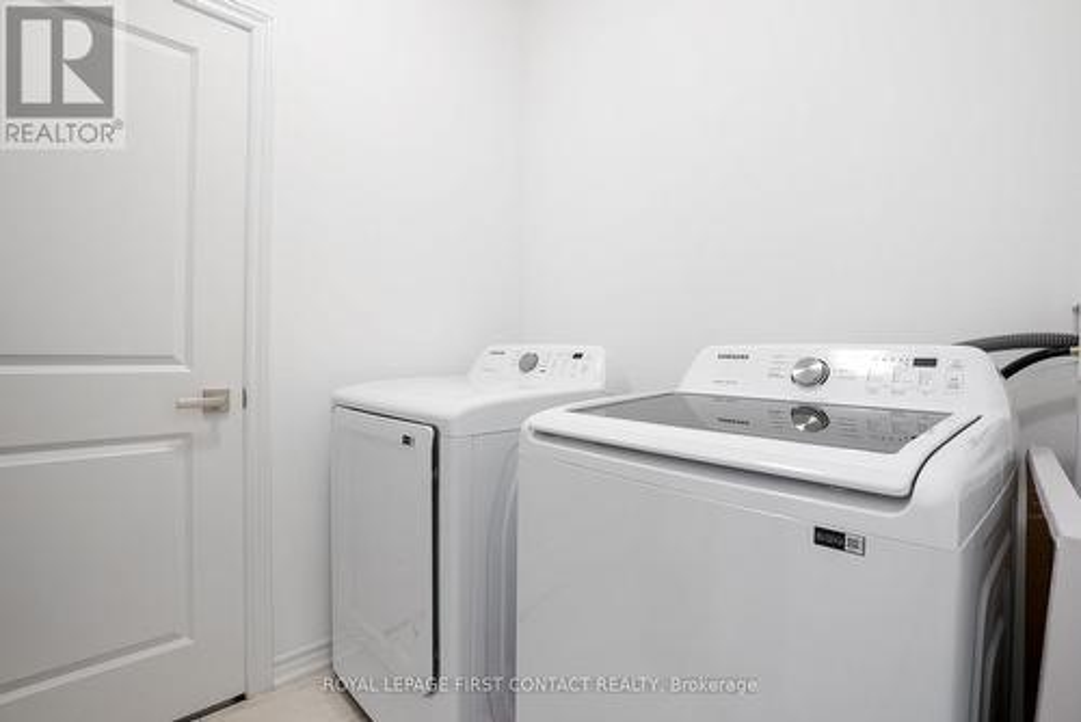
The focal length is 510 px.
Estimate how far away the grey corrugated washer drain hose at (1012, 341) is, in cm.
110.7
